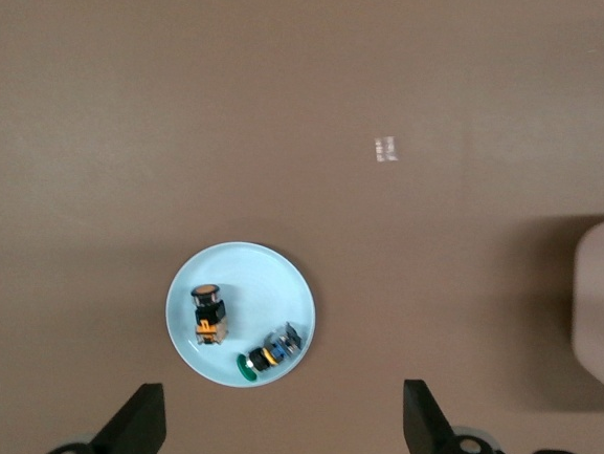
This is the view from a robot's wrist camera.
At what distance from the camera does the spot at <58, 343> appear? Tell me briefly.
It's roughly 535 mm from the lens.

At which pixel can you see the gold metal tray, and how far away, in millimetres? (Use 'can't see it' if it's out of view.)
can't see it

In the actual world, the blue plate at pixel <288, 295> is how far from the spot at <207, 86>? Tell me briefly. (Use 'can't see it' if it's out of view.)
About 271 mm, straight-line.

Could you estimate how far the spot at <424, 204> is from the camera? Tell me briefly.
490 mm from the camera.

